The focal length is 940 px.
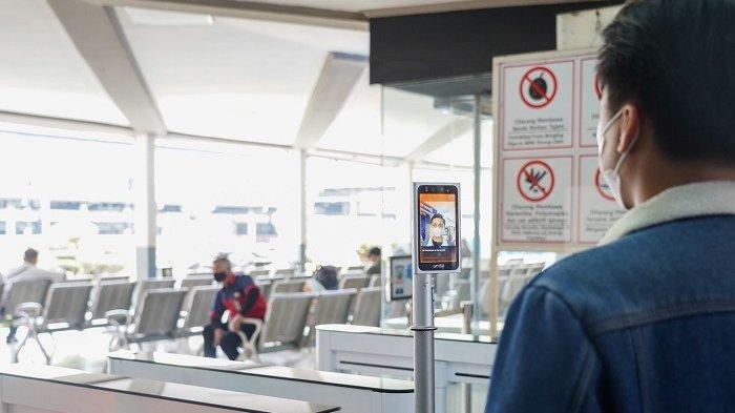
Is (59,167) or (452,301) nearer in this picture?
(452,301)

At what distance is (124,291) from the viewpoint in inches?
415

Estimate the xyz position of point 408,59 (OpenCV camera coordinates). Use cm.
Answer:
(30, -105, 671)

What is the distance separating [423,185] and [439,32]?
3734 millimetres

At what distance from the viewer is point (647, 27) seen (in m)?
0.99

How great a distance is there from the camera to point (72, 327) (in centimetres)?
998

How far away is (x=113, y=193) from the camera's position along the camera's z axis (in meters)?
17.7

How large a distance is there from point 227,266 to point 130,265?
8906 mm

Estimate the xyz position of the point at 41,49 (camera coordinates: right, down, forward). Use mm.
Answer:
(-3728, -1789, 10695)

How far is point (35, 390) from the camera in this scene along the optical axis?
3391 mm

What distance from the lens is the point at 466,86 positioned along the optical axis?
257 inches

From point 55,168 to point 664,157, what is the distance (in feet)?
55.6

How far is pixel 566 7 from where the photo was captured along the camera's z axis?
6090 millimetres

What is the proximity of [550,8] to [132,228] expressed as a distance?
13.0 meters

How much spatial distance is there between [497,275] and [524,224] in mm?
291

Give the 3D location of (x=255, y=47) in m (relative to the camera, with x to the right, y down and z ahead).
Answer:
(-1.30, -1.85, 10.91)

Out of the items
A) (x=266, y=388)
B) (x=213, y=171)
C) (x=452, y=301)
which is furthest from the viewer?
(x=213, y=171)

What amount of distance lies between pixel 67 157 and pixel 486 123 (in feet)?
40.8

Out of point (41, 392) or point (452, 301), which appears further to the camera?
point (452, 301)

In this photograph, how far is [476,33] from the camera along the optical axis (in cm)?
640

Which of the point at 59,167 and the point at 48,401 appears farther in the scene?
the point at 59,167

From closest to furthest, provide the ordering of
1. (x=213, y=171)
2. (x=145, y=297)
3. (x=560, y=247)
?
(x=560, y=247) → (x=145, y=297) → (x=213, y=171)

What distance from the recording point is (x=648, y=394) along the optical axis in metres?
0.90
